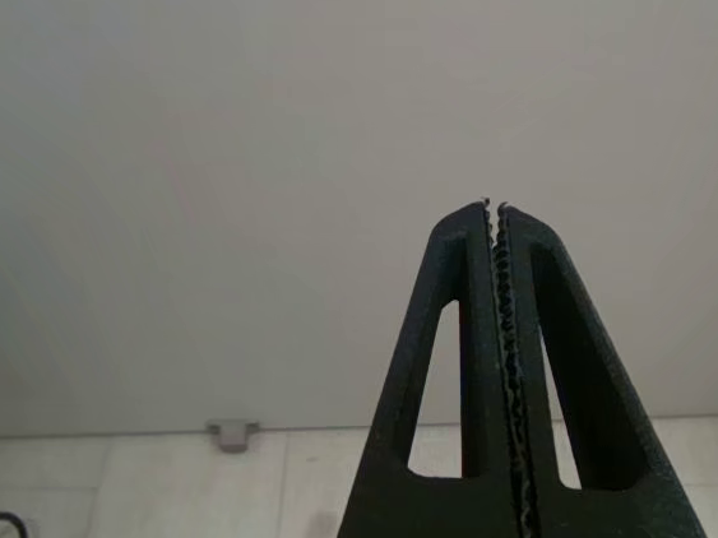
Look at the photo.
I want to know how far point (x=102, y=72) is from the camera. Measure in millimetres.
504 mm.

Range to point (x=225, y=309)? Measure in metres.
0.699 m.

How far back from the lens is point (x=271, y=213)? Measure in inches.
23.7 in.

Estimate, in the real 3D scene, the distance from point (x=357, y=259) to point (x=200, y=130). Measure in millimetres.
165 mm.

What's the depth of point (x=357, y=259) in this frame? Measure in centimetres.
64.0 cm.

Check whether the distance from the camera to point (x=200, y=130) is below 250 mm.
No.

